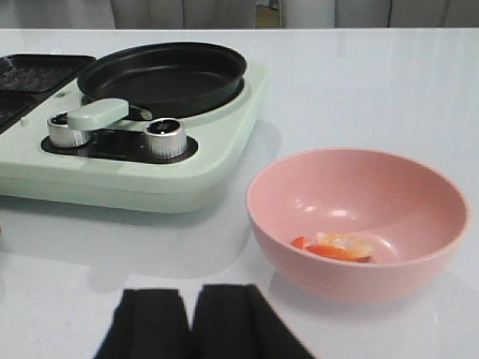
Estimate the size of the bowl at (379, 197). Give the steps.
True size ≈ 12.1 cm
Opposite edges: (252, 225), (467, 225)
Size in pixels = 467 - 252 = 215 px
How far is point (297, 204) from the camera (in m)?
0.39
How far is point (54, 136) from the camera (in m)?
0.43
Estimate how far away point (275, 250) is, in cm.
31.4
